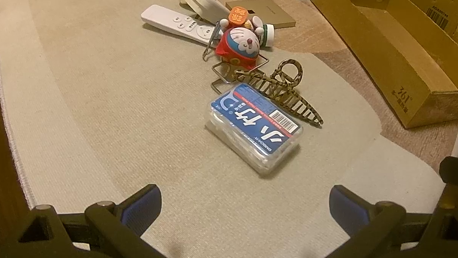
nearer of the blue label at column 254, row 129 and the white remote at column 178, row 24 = blue label
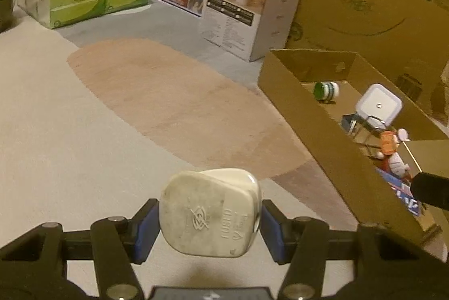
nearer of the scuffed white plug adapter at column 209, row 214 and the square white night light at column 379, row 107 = scuffed white plug adapter
